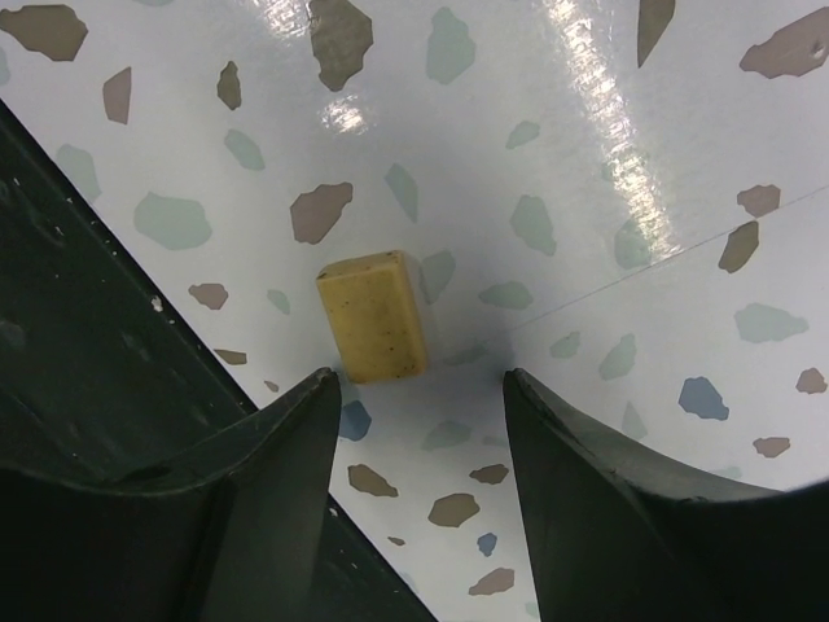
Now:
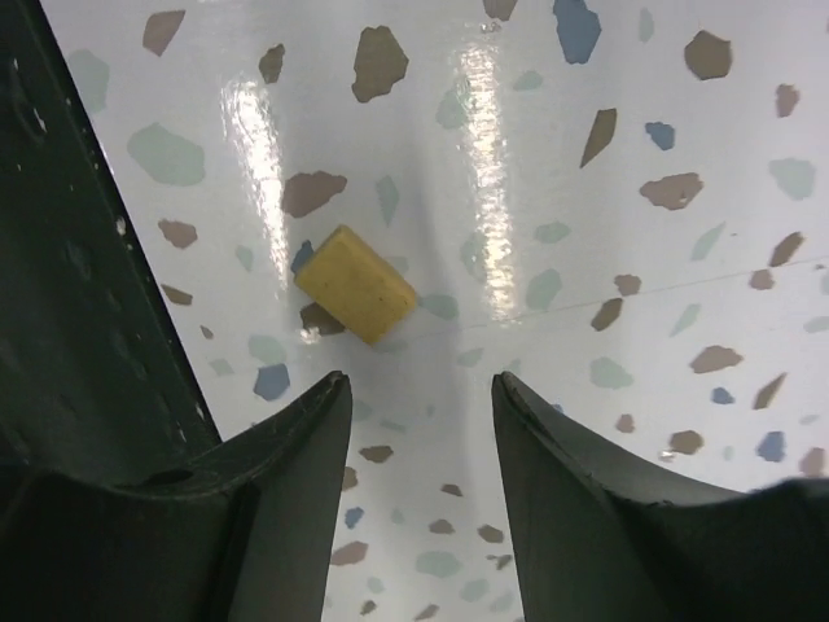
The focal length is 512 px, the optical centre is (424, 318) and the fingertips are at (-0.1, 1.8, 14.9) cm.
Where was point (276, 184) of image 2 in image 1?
[281, 215]
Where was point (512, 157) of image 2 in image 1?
[541, 87]
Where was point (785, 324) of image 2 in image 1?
out of view
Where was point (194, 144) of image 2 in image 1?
[190, 201]
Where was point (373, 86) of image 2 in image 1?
[342, 66]
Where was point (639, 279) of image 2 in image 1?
[775, 187]
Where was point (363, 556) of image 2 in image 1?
[511, 583]
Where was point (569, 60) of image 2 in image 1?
out of view
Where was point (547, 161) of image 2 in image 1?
[590, 75]
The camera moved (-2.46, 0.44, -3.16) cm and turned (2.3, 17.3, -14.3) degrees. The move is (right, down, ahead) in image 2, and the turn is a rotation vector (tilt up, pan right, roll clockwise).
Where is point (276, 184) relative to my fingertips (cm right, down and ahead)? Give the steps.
Same point in image 1: (281, 215)
Lens distortion: small
Corrected for the turn = (281, 215) rotated by (-2.3, -17.3, 14.3) degrees = (130, 167)
Parallax in x = 130 - 276 = -146 px
Pixels from centre = 130 - 424 = -294 px
Depth = (focal length * move right - pixels from centre * move ahead) / parallax = (512 * (-2.46) - (-294) * (-3.16)) / (-146) = (-1259.52 - 929.04) / (-146) = -2188.56 / (-146) = 15.0 cm
Right of the camera = (x - centre x) * depth / focal length = (276 - 424) * 15.0 / 512 = -4.3 cm
Down from the camera = (y - centre y) * depth / focal length = (184 - 318) * 15.0 / 512 = -3.9 cm
Offset = (right, down, depth) - fingertips = (-4.3, -3.9, 15.0) - (-0.1, 1.8, 14.9) = (-4.2, -5.7, 0.1) cm
If I closed now, would that point be between the fingertips? no
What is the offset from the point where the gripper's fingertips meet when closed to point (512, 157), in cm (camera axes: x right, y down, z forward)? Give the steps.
Same point in image 1: (541, 87)
Lens distortion: small
Corrected for the turn = (541, 87) rotated by (-2.3, -17.3, 14.3) degrees = (433, 134)
Parallax in x = 433 - 512 = -79 px
Pixels from centre = 433 - 424 = 9 px
Depth = (focal length * move right - pixels from centre * move ahead) / parallax = (512 * (-2.46) - 9 * (-3.16)) / (-79) = (-1259.52 - (-28.44)) / (-79) = -1231.08 / (-79) = 15.6 cm
Right of the camera = (x - centre x) * depth / focal length = (512 - 424) * 15.6 / 512 = 2.7 cm
Down from the camera = (y - centre y) * depth / focal length = (157 - 318) * 15.6 / 512 = -4.9 cm
Offset = (right, down, depth) - fingertips = (2.7, -4.9, 15.6) - (-0.1, 1.8, 14.9) = (2.8, -6.7, 0.7) cm
If I closed now, would that point be between the fingertips? no
